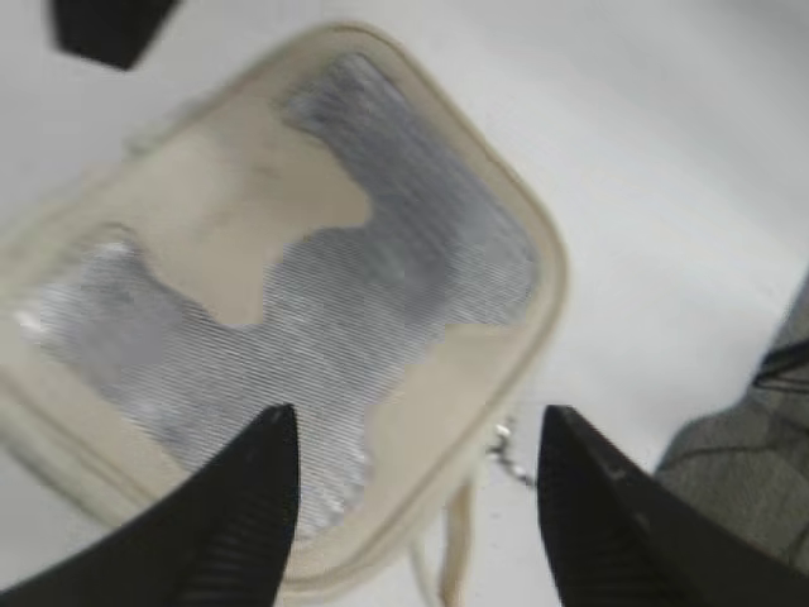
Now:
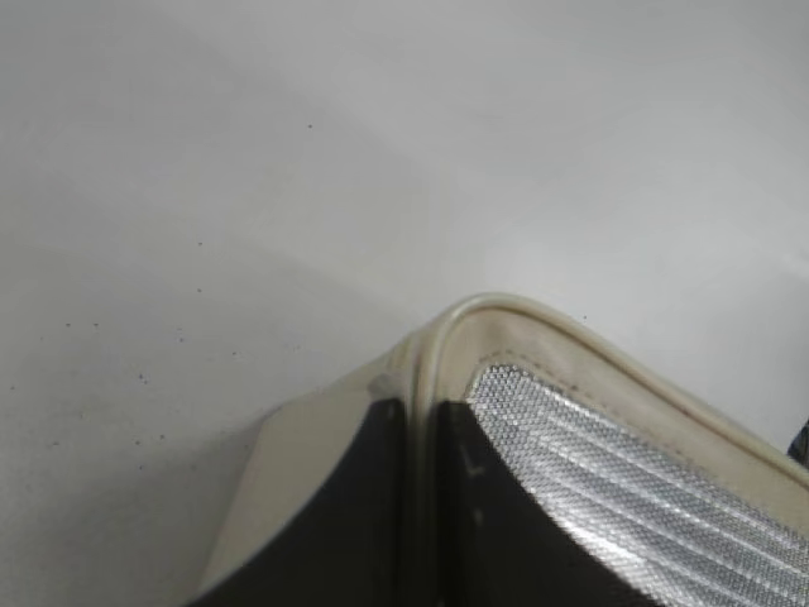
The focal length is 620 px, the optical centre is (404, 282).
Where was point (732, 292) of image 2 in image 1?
[669, 279]
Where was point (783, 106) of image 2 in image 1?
[783, 173]
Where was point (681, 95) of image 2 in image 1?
[682, 134]
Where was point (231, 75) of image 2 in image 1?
[337, 18]
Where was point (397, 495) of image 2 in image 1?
on the gripper
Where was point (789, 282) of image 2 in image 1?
[731, 295]
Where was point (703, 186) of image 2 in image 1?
[674, 200]
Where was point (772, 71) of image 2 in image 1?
[783, 146]
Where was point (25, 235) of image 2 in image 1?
[183, 58]
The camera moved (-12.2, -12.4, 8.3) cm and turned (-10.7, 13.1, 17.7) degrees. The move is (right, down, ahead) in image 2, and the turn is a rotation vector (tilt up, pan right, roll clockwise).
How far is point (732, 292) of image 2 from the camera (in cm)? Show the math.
In image 1: (669, 279)
Lens distortion: small
Without the rotation = (669, 279) rotated by (10.7, -13.1, -17.7) degrees = (490, 110)
Disparity in x = 490 - 732 = -242 px
Pixels from centre = 490 - 404 = 86 px
Depth = (focal length * move right - pixels from centre * move ahead) / disparity = (620 * (-12.2) - 86 * 8.3) / (-242) = (-7564 - 713.8) / (-242) = -8277.8 / (-242) = 34.2 cm
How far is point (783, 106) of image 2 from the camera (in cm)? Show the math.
In image 1: (783, 173)
Lens distortion: small
Without the rotation = (783, 173) rotated by (10.7, -13.1, -17.7) degrees = (564, -21)
Disparity in x = 564 - 783 = -219 px
Pixels from centre = 564 - 404 = 160 px
Depth = (focal length * move right - pixels from centre * move ahead) / disparity = (620 * (-12.2) - 160 * 8.3) / (-219) = (-7564 - 1328) / (-219) = -8892 / (-219) = 40.6 cm
